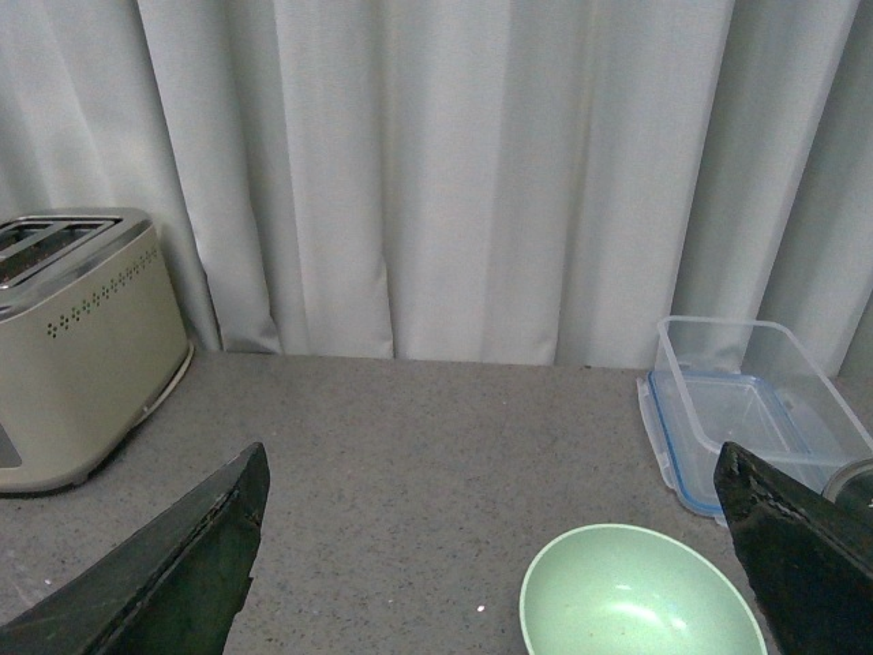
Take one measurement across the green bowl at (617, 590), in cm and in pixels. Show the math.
Real span ~ 12.9 cm
Opposite edges: (521, 589), (735, 589)
Span in pixels = 735 - 521 = 214 px
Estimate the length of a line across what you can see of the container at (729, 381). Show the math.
Real span ~ 16.4 cm
Opposite edges: (649, 435), (826, 378)
Span in pixels = sqrt((826 - 649)**2 + (435 - 378)**2) = 186 px
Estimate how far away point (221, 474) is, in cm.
8.8
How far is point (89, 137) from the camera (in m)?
0.551
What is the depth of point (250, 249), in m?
0.586
